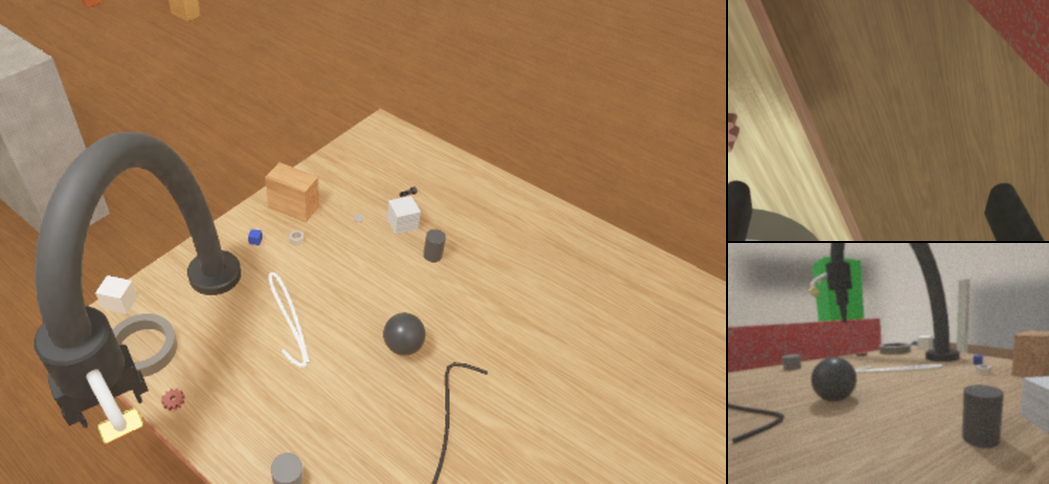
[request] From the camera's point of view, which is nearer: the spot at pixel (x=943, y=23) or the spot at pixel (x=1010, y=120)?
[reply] The spot at pixel (x=943, y=23)
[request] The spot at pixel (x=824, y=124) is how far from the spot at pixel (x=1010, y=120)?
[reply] 0.489 metres
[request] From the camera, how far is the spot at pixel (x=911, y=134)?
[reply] 1.141 metres
